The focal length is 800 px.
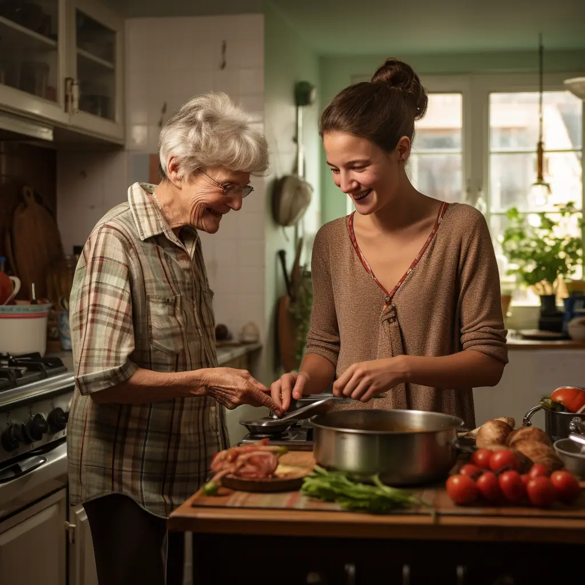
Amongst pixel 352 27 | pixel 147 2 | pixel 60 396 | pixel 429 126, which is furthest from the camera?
pixel 429 126

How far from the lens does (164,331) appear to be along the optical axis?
1.68 meters

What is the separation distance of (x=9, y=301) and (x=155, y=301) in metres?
1.38

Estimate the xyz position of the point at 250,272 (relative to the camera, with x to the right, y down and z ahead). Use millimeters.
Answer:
(-205, -96, 3893)

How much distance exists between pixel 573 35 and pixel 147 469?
425cm

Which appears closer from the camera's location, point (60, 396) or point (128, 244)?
point (128, 244)

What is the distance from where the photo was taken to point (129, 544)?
1.63m

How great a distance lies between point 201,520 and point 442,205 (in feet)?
3.30

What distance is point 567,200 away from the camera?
527 centimetres

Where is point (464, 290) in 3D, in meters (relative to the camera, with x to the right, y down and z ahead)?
(0.38, 0.00, 1.77)

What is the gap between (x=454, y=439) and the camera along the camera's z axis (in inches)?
51.1

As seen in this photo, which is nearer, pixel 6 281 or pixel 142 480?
pixel 142 480

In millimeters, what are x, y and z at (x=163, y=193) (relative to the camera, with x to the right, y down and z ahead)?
(-292, -225, 1811)

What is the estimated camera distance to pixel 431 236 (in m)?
1.80

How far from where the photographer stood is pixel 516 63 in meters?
5.31

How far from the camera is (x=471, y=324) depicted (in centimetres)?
175

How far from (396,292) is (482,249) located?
21 cm

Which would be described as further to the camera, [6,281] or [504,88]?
[504,88]

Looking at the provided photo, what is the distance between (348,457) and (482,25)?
3956 mm

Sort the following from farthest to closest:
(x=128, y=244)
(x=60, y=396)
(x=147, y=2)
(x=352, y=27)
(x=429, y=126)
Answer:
(x=429, y=126) > (x=352, y=27) > (x=147, y=2) > (x=60, y=396) > (x=128, y=244)

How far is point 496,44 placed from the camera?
16.7ft

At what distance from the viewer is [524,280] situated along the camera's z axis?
5020 mm

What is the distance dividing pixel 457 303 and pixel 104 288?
0.78m
